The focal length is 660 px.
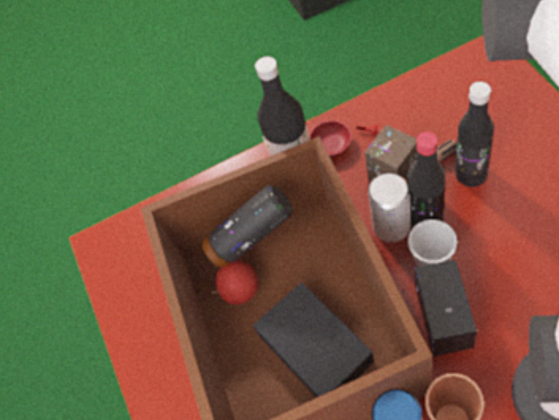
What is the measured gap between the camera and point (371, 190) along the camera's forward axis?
3.435 ft

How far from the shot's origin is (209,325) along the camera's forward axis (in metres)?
1.113

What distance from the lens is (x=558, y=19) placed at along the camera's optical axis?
0.560 metres

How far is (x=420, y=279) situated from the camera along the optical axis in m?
1.002

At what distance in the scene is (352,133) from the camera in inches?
49.80

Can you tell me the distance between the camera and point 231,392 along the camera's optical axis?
104.8 cm

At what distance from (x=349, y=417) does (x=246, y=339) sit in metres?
0.236

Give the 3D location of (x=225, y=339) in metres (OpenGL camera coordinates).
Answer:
(-0.085, -0.209, -1.095)

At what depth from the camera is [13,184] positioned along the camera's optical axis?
2.314 meters

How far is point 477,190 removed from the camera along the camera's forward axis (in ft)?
3.768

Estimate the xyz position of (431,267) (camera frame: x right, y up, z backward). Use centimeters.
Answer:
(23.6, -8.9, -100.9)

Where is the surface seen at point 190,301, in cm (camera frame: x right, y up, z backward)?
(-13.7, -14.4, -106.9)

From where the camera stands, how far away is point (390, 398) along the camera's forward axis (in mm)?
877
